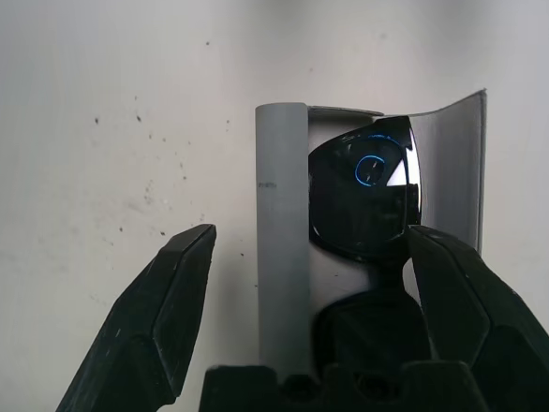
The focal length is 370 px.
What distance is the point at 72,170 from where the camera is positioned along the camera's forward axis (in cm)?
16.8

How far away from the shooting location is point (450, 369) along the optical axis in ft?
0.199

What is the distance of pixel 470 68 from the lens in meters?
0.179

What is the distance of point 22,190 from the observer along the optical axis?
6.57 inches

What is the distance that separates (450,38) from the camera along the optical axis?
0.582ft

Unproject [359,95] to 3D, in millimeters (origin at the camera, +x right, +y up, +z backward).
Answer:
(41, 53, -176)

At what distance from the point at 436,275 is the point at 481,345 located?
0.026 meters

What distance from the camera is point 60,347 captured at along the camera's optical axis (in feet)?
0.570

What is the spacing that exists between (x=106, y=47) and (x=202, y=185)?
2.98 inches

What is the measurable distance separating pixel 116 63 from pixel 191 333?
13.0 cm

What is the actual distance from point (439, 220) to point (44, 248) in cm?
18.0

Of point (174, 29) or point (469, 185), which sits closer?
point (469, 185)

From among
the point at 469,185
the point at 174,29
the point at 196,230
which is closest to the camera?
the point at 196,230

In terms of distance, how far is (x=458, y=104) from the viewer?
0.472 ft

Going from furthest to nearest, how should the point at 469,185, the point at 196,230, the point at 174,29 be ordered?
1. the point at 174,29
2. the point at 469,185
3. the point at 196,230

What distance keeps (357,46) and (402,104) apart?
0.035 meters

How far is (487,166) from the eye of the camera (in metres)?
0.184

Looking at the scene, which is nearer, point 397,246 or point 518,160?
point 397,246

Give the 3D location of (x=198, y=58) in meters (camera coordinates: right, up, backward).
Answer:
(-0.035, 0.068, -0.169)

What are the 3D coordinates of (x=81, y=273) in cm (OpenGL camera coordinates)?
(-9.1, -3.2, -17.2)

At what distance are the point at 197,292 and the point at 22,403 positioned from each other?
5.53 inches

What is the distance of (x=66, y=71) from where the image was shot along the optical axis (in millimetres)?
164

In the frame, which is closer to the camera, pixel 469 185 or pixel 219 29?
pixel 469 185
